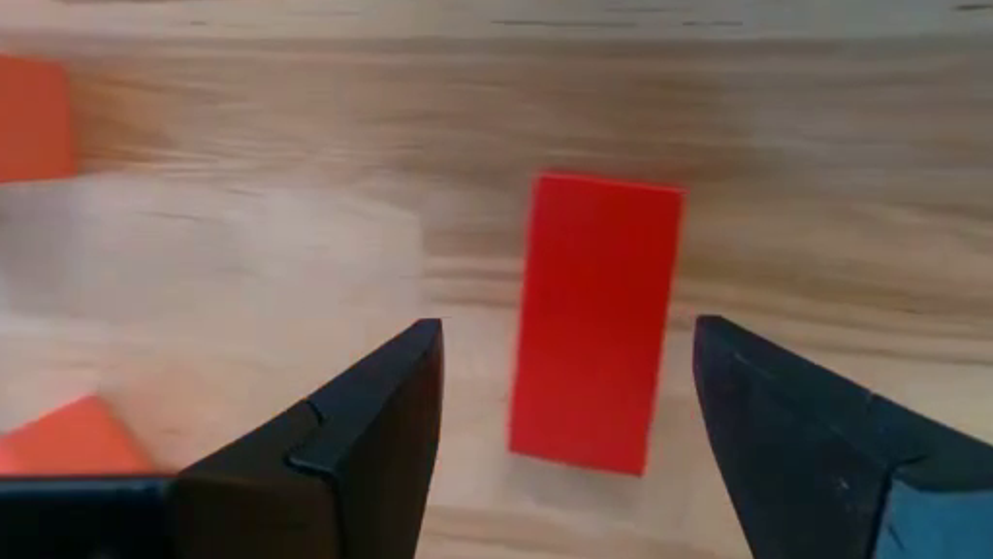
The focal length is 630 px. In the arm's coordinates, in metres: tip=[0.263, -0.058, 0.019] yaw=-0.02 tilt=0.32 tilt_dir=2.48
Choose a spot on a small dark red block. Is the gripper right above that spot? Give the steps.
Small dark red block: pixel (600, 321)
Spot straight below the gripper: (592, 313)
Gap right in the image ≈ 0.001 m
Gap up in the image ≈ -0.002 m
Image right, in the arm's axes = (cos(yaw), sin(yaw)) = (cos(-0.02), sin(-0.02)) = (1.000, -0.020)
Image up, in the arm's axes = (-sin(yaw), cos(yaw)) = (0.020, 1.000)
Move = gap right × image right + gap up × image up = 0.001 × (1.000, -0.020) + (-0.002) × (0.020, 1.000) = (0.001, -0.002) m
Goal = tip + move = (0.263, -0.058) + (0.001, -0.002) = (0.264, -0.060) m
Distance to move = √(0.001² + (-0.002)²) = 0.002 m
Lined up (within 0.02 m)? 0.002 < 0.02, so yes
